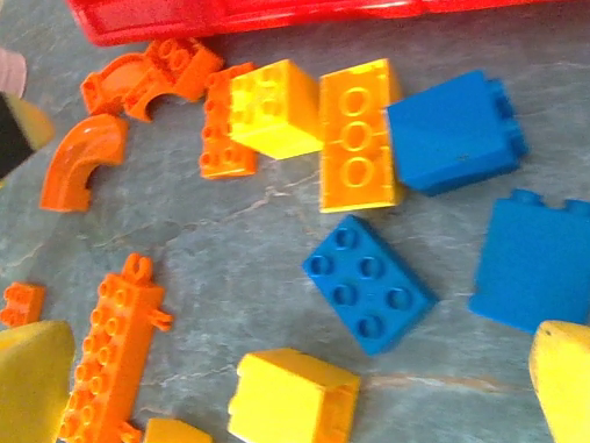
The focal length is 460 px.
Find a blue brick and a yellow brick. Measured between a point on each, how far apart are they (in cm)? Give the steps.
Blue brick: at (375, 293), depth ≈ 17.6 cm
Yellow brick: at (293, 402), depth ≈ 17.1 cm
Gap across the image ≈ 5.1 cm
Depth gap = 17.6 − 17.1 = 0.5 cm
Straight-line distance = √(gap across the image² + depth gap²) = √(5.1² + 0.5²) = 5.1 cm
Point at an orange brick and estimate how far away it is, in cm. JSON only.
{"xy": [24, 298], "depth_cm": 32.3}
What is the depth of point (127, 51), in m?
0.34
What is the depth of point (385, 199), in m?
0.18
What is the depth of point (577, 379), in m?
0.08
